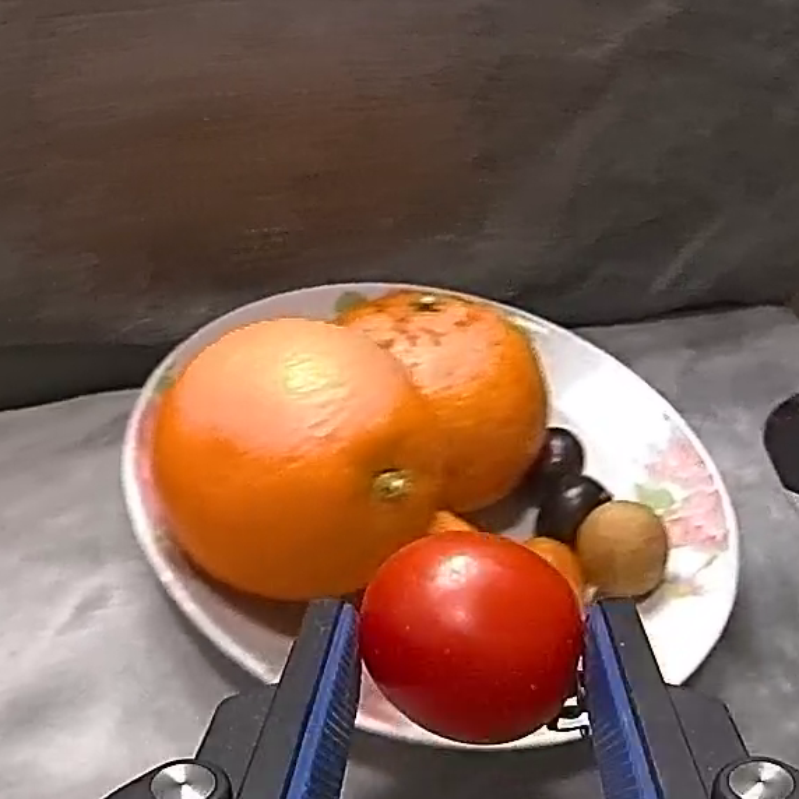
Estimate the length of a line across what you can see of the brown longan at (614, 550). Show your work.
Actual size ≈ 2.6 cm
Opposite edges: (574, 550), (668, 550)
Size in pixels = 668 - 574 = 94 px
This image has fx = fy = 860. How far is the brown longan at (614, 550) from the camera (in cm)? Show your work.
Distance = focal length · actual size / size in pixels = 860 · 2.6 / 94 = 23.8 cm
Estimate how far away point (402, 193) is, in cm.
28.9
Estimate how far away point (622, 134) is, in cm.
32.3
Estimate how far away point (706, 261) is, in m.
0.387
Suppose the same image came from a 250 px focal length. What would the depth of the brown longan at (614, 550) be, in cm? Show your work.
Distance = focal length · actual size / size in pixels = 250 · 2.6 / 94 = 6.9 cm
